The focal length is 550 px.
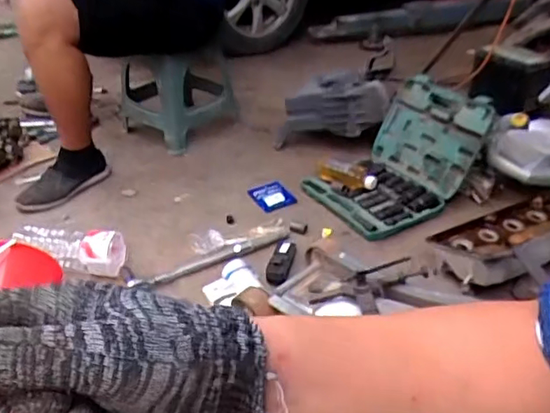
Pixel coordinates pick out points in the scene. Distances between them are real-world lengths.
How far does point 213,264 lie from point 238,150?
545mm

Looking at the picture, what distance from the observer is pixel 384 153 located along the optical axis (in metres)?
1.565

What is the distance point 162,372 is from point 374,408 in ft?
0.398

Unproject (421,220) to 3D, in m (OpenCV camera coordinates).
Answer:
(0.355, 0.033, 1.323)

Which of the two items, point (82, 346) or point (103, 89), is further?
point (103, 89)

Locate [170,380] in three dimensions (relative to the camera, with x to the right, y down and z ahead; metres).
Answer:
(-0.042, 0.069, 0.218)

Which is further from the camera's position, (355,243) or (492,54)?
(492,54)

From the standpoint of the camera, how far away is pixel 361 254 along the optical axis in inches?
47.03

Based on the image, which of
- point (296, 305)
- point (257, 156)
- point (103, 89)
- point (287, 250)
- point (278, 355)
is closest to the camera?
point (278, 355)

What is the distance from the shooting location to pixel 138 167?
63.13 inches

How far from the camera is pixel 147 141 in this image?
180.2 centimetres

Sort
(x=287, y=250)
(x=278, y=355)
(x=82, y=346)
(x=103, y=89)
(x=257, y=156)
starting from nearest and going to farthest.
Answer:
(x=82, y=346) → (x=278, y=355) → (x=287, y=250) → (x=257, y=156) → (x=103, y=89)

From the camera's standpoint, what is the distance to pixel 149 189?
1.532 meters

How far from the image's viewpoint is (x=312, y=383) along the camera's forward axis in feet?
0.871

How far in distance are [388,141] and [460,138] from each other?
0.218 m

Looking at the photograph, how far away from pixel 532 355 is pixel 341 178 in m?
1.113

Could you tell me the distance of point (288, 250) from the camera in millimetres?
1229

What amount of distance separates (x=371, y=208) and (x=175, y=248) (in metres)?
0.490

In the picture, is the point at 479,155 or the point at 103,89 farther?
the point at 103,89

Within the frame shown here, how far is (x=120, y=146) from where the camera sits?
171.9 centimetres

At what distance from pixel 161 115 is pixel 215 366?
154.3cm

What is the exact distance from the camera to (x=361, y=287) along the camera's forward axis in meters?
0.999

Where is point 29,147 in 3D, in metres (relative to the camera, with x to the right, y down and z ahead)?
(-0.794, -0.191, 1.767)
